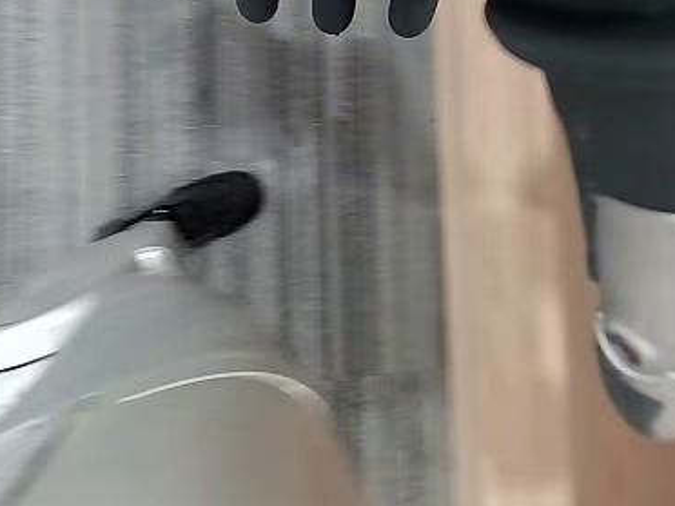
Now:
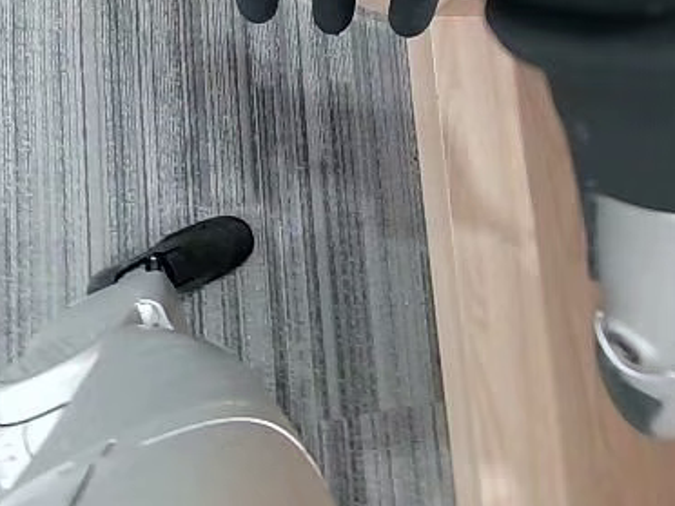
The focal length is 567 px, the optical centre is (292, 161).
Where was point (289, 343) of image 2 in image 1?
[295, 303]
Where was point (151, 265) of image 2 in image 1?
[157, 218]
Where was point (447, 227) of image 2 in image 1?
[463, 193]
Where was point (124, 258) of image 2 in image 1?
[130, 209]
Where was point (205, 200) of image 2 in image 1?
[216, 154]
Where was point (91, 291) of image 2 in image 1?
[93, 240]
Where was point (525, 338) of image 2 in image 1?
[537, 307]
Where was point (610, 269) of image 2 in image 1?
on the gripper
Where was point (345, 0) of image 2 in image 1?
on the gripper
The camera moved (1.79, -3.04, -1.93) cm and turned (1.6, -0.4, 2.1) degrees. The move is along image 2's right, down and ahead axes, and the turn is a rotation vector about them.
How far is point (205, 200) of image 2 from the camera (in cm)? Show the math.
In image 1: (216, 154)
Lens distortion: small
Corrected for the turn = (216, 154) rotated by (-1.6, 0.4, -2.1) degrees = (220, 173)
Disparity in y = 173 − 200 = -27 px
Pixels from centre = 173 − 161 = 12 px
Depth = (focal length × move down − pixels from centre × move ahead) ÷ disparity = (567 × (-3.04) − 12 × (-1.93)) ÷ (-27) = (-1723.68 − (-23.16)) ÷ (-27) = -1700.52 ÷ (-27) = 63.0 cm
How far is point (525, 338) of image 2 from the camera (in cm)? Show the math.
In image 1: (537, 307)
Lens distortion: small
Corrected for the turn = (537, 307) rotated by (-1.6, 0.4, -2.1) degrees = (549, 315)
Disparity in x = 549 − 525 = 24 px
Pixels from centre = 549 − 292 = 257 px
Depth = (focal length × move right − pixels from centre × move ahead) ÷ disparity = (567 × 1.79 − 257 × (-1.93)) ÷ 24 = (1014.93 − (-496.01)) ÷ 24 = 1510.94 ÷ 24 = 63.0 cm
